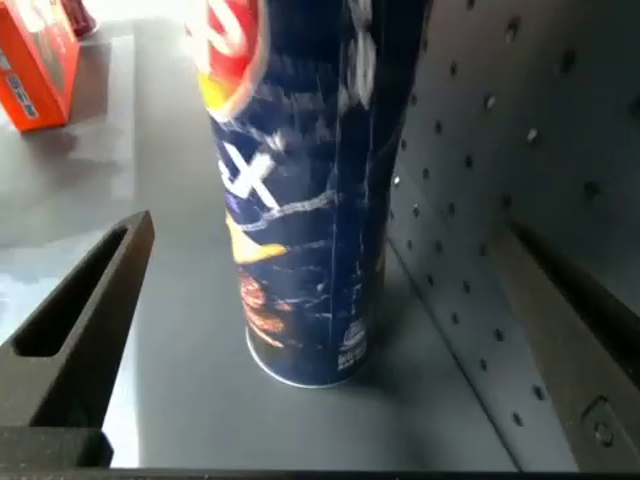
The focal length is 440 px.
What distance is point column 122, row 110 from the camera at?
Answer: Seen from the camera, point column 122, row 110 lies at a depth of 15.0in.
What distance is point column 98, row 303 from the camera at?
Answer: Seen from the camera, point column 98, row 303 lies at a depth of 3.3in.
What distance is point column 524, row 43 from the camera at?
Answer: Seen from the camera, point column 524, row 43 lies at a depth of 5.4in.
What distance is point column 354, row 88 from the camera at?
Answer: Seen from the camera, point column 354, row 88 lies at a depth of 4.1in.
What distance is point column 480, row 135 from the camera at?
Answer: Seen from the camera, point column 480, row 135 lies at a depth of 6.5in.
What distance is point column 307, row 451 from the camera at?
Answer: Seen from the camera, point column 307, row 451 lies at a depth of 7.9in.
